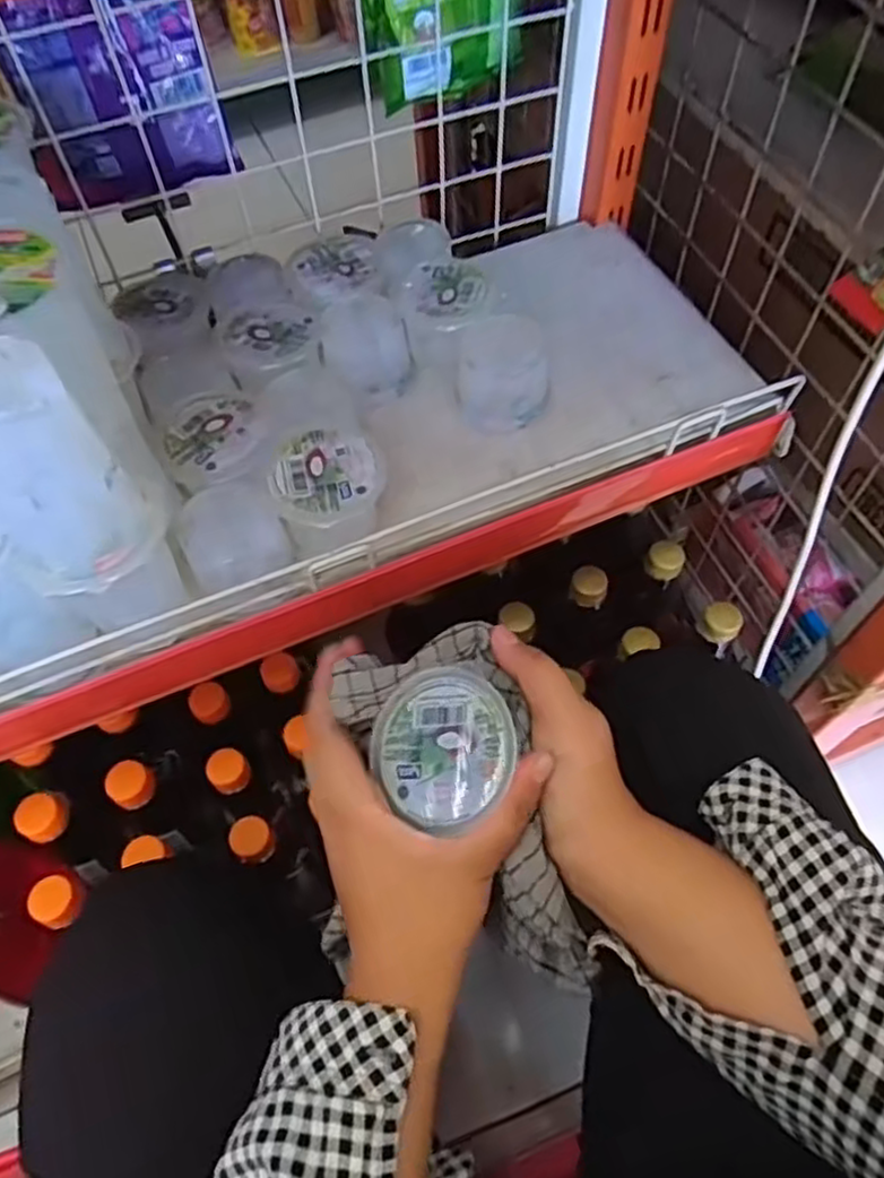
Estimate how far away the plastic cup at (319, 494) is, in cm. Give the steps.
Opposite edges: (306, 430), (353, 542)
True span ≈ 7.3 cm
Apparent span = √((353 - 306)² + (542 - 430)²) = 121 px
Focal length ≈ 770 px
Depth = focal length · true span / apparent span = 770 · 7.3 / 121 = 46.5 cm
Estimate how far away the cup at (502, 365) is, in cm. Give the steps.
Opposite edges: (504, 313), (504, 432)
True span ≈ 7.9 cm
Apparent span = 432 - 313 = 119 px
Depth = focal length · true span / apparent span = 770 · 7.9 / 119 = 51.1 cm
